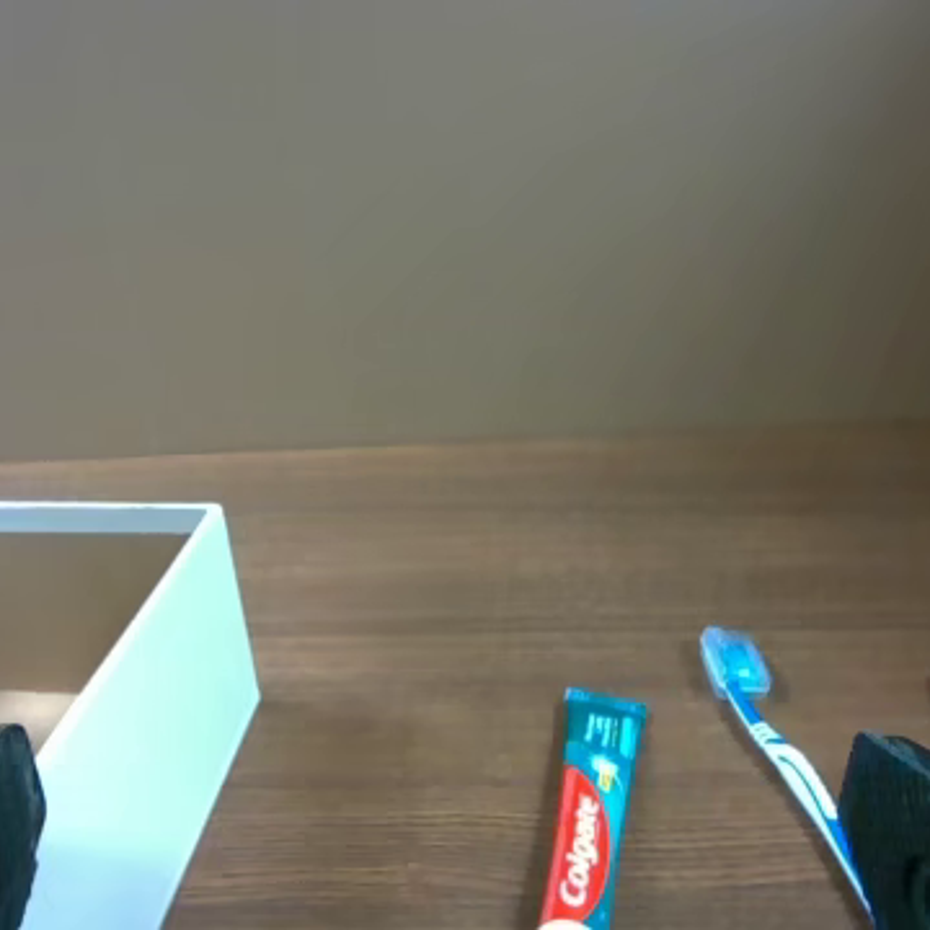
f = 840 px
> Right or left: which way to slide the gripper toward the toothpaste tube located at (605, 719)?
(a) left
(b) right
b
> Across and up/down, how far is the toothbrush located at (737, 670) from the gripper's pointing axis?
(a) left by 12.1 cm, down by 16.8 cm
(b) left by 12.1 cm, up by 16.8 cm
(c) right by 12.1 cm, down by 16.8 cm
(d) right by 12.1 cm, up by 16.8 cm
c
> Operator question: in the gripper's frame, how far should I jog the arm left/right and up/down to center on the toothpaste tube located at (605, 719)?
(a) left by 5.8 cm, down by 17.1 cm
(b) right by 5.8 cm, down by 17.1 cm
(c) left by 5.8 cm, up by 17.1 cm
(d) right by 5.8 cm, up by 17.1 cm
b
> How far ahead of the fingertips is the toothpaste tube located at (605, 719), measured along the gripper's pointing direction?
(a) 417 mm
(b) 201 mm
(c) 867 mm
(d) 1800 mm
b
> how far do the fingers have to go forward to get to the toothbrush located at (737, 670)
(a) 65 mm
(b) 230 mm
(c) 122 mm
b
